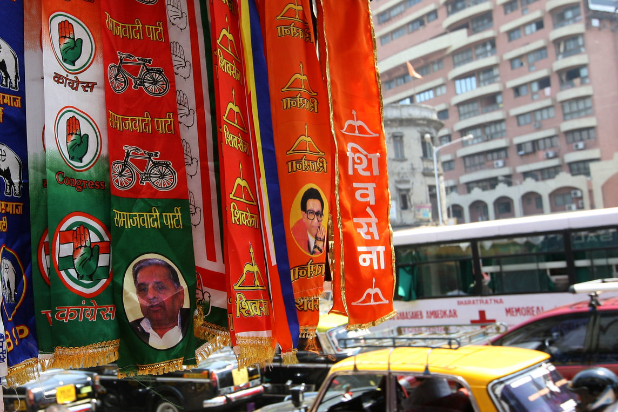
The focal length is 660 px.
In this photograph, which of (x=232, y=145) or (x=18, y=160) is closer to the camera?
(x=18, y=160)

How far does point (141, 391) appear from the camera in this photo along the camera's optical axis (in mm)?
10270

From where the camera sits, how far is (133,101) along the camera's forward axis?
2276 millimetres

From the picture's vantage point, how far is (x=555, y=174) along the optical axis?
174 feet

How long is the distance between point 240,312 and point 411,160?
45.3 meters

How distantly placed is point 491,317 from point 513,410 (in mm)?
9294

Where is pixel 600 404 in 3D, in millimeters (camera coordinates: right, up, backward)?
(1847, -1275, -4573)

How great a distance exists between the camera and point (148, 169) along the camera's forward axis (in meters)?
2.27

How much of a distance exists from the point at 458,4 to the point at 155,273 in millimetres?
61492

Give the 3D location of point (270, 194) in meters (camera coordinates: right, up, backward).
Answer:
(-0.15, 0.05, -2.59)

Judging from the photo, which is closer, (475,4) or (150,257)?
(150,257)

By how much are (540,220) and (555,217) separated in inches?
11.8

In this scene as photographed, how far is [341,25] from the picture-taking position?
3169 millimetres

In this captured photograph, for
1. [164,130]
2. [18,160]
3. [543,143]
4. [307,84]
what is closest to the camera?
[18,160]

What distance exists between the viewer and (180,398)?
31.6ft

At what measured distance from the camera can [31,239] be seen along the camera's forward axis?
1946mm

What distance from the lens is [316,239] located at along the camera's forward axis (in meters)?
2.73

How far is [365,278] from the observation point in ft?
9.59

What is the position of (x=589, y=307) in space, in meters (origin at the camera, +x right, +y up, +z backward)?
(3.12, -1.14, -8.01)

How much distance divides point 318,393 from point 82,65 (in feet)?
16.3

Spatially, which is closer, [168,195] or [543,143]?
[168,195]

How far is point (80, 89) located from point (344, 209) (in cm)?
131

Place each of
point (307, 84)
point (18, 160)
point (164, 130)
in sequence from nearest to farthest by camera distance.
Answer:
point (18, 160), point (164, 130), point (307, 84)
